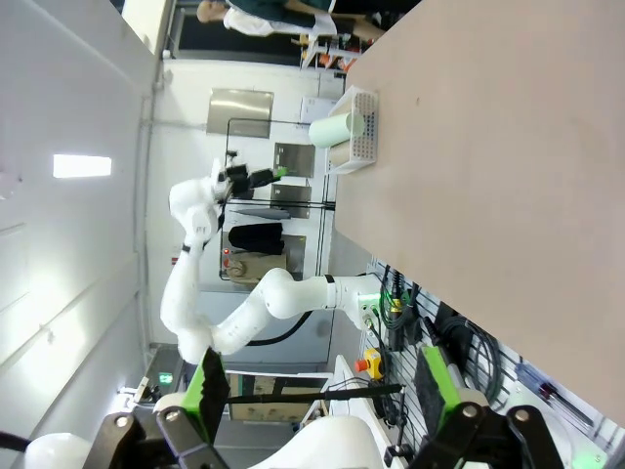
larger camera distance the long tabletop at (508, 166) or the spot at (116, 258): The spot at (116, 258).
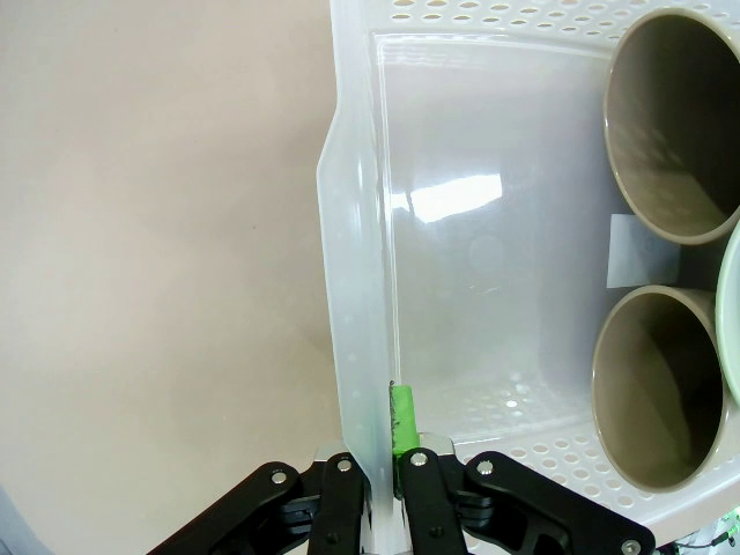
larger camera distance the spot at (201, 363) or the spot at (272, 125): The spot at (201, 363).
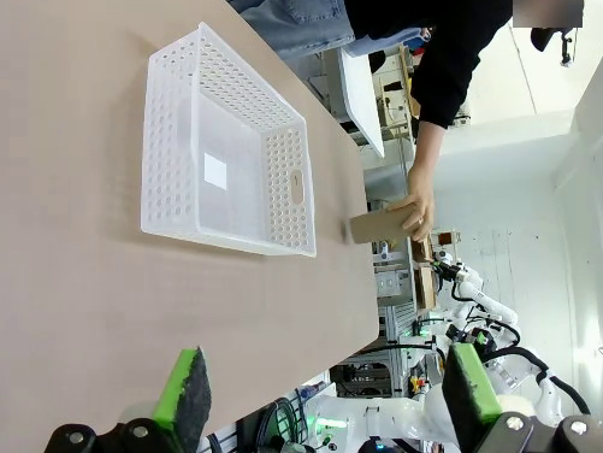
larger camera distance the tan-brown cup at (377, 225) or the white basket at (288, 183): The tan-brown cup.
